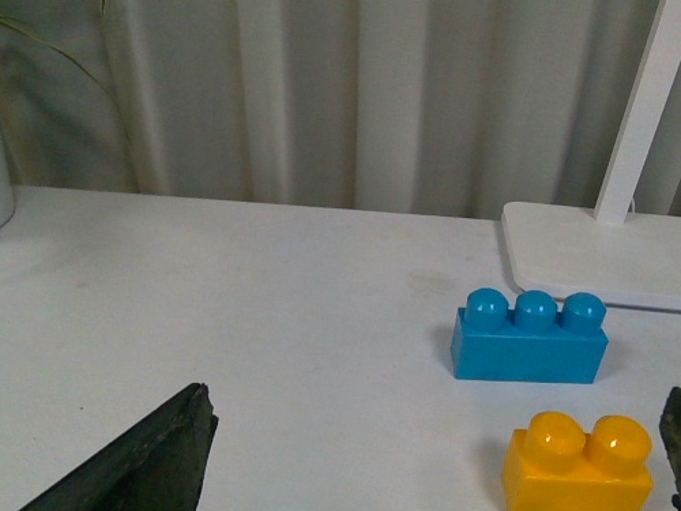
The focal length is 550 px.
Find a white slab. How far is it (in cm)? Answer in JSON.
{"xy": [651, 262], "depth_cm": 48.8}
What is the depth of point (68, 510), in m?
0.067
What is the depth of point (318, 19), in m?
0.553
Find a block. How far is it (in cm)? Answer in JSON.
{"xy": [569, 478], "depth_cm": 25.6}
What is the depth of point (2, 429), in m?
0.314
